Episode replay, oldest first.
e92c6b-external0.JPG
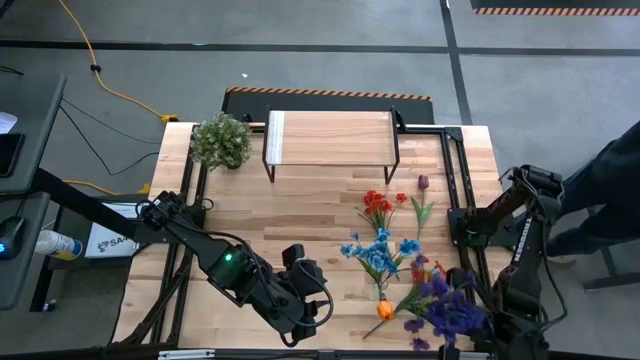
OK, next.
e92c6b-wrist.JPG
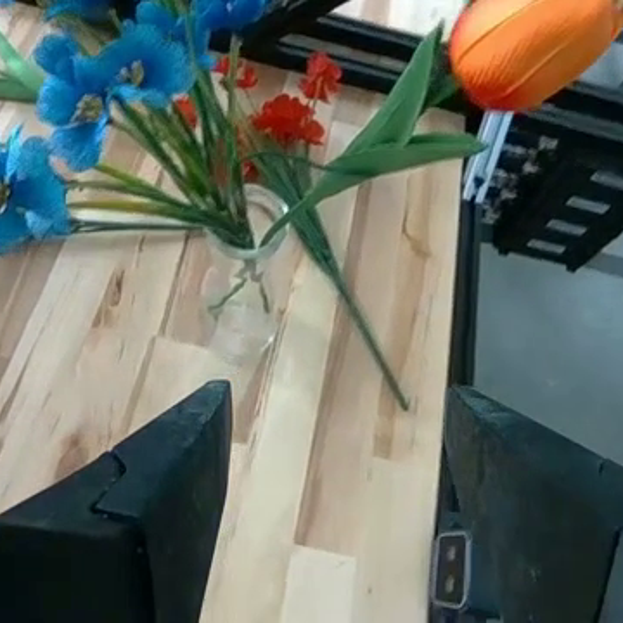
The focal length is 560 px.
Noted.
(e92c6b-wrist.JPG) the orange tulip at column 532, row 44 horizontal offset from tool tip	6 cm to the right.
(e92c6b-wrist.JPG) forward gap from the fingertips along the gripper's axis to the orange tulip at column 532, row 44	8 cm.
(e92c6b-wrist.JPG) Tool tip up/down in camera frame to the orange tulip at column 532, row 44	Up.
